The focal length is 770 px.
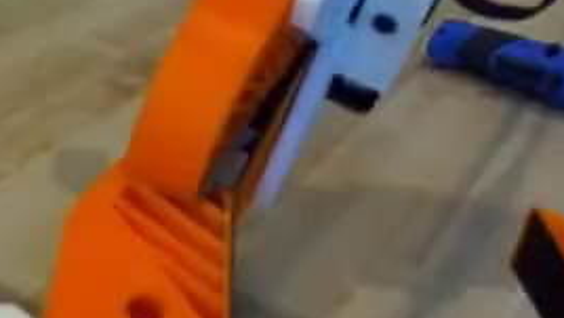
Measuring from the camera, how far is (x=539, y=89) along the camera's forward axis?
632 millimetres

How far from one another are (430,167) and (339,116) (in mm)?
76

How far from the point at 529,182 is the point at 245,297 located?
241mm

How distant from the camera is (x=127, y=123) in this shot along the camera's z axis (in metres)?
0.514

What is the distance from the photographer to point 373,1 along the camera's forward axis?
237 millimetres

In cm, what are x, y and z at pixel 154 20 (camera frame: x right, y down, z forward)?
(-10.9, -11.8, 65.1)

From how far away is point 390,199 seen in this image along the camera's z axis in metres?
0.499

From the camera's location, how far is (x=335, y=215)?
474 mm

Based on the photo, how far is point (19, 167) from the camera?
1.482 ft

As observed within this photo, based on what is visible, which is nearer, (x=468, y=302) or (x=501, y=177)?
(x=468, y=302)

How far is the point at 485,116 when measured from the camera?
61.2cm

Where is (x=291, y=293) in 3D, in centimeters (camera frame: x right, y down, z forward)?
(0.5, 7.2, 41.0)

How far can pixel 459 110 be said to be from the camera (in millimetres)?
614

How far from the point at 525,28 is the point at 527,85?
15.3cm

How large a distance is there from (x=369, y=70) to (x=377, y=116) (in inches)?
12.89

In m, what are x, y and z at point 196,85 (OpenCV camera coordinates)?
(-0.017, -0.015, 0.154)

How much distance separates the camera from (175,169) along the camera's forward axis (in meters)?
0.151

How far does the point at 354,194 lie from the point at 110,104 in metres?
0.179

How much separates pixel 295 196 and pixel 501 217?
0.130m
